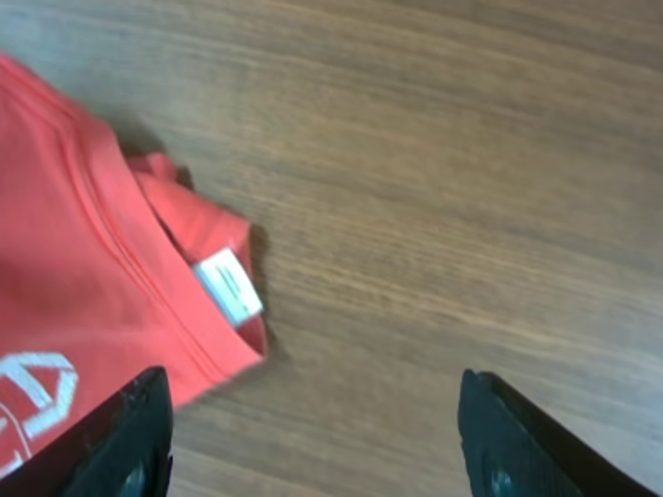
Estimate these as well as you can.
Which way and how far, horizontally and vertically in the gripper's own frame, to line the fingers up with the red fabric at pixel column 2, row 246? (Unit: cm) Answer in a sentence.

Shift 14.0 cm left and 4.4 cm down.

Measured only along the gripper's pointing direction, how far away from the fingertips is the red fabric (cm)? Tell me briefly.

Around 12.7 cm to go.

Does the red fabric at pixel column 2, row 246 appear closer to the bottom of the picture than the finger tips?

No.

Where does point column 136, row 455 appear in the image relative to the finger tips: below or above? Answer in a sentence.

In the image, point column 136, row 455 is below the finger tips.

